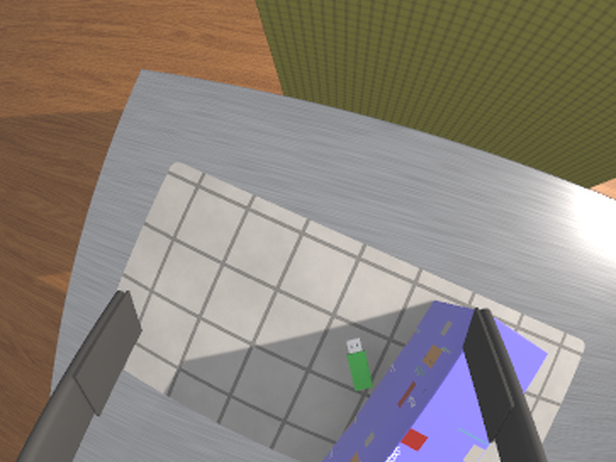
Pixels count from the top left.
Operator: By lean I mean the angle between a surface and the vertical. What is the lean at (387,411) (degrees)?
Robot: 0
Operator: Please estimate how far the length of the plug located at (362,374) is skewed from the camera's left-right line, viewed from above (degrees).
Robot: 78
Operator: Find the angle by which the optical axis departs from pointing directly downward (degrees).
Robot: 8
